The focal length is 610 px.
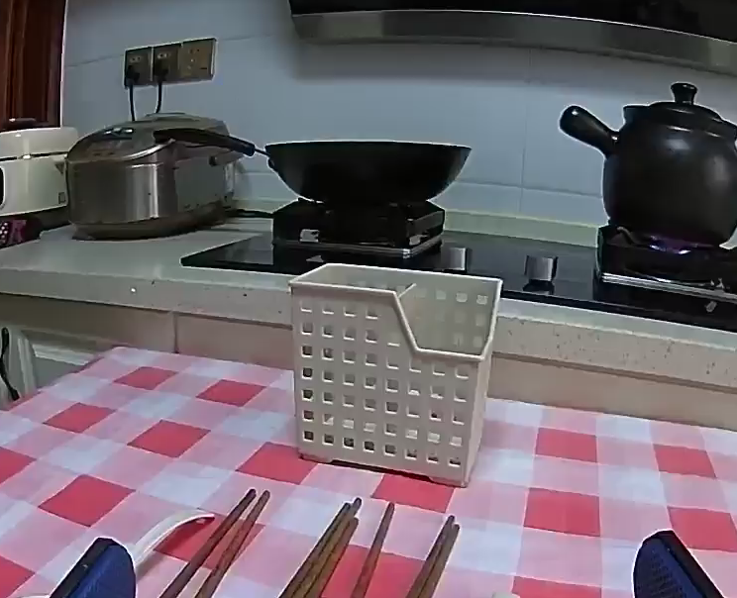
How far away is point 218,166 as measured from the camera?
43.99 inches

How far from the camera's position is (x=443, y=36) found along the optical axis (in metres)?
1.032

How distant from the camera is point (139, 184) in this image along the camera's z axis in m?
0.978

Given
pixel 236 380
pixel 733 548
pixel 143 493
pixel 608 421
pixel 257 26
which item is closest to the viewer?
pixel 733 548

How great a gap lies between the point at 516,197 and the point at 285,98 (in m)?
0.517

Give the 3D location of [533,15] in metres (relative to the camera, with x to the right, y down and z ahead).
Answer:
(0.276, -0.496, 0.949)

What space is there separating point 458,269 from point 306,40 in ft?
2.448

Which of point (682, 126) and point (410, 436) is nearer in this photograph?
point (410, 436)

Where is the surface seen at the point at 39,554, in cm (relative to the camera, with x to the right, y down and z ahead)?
(-22.0, 16.2, 33.6)

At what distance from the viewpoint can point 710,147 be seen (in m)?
0.693

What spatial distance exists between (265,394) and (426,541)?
0.282 metres

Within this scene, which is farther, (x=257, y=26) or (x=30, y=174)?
(x=257, y=26)

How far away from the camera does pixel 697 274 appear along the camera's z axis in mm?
720

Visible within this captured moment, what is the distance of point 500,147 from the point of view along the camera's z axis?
1127 mm

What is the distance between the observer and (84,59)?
137.8 centimetres

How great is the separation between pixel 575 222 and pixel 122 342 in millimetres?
821

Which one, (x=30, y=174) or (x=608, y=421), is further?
(x=30, y=174)

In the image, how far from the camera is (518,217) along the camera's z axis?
114.2 centimetres

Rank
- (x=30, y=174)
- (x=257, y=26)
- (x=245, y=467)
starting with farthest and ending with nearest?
(x=257, y=26) → (x=30, y=174) → (x=245, y=467)

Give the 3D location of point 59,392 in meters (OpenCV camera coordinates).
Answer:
(-0.338, 0.094, 0.604)

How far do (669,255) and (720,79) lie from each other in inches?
19.87

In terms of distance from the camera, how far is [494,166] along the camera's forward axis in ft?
3.735

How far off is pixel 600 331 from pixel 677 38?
66.2 cm
